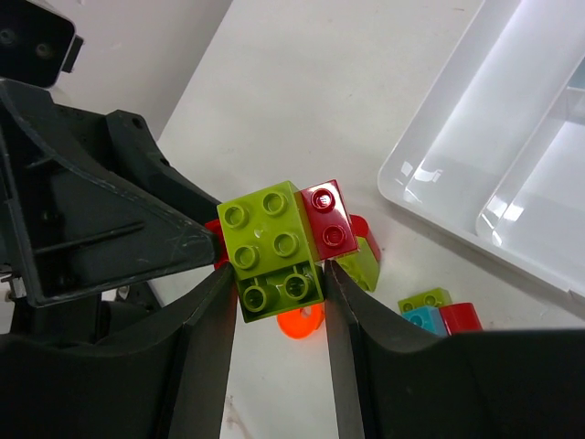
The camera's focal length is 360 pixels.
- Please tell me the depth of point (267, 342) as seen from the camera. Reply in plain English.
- Looking through the camera, point (267, 342) is about 34.1 cm away.
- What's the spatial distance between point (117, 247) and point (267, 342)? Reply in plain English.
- The segment joining point (117, 247) and point (267, 342) has a length of 21.6 cm.
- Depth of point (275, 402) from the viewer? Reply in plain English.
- From the lens, point (275, 402) is about 31.6 cm away.
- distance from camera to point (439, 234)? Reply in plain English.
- The camera sees point (439, 234) at a depth of 26.5 cm.
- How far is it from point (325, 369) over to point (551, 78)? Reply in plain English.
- The actual distance between point (325, 369) and point (551, 78) is close to 26.9 cm.
